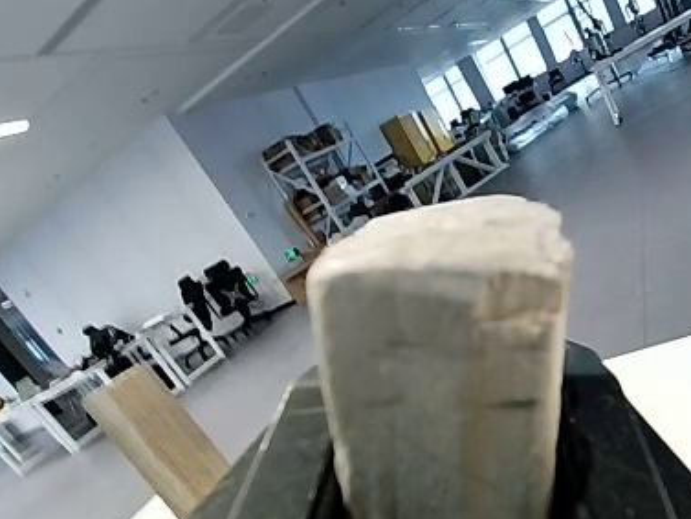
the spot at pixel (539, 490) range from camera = 6 cm
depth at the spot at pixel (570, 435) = 6 cm
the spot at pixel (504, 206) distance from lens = 7 cm
